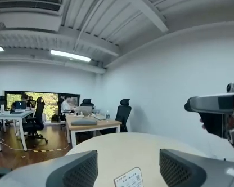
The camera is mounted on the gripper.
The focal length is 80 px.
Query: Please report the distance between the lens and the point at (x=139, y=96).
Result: 196.7 centimeters
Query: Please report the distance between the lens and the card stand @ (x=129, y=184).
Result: 18.0 centimeters
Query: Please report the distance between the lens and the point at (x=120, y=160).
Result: 40.6 centimeters
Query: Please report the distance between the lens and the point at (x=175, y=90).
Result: 129.1 centimeters
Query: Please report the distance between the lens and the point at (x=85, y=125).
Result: 104.1 centimeters
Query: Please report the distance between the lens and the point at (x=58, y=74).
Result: 321.2 centimeters
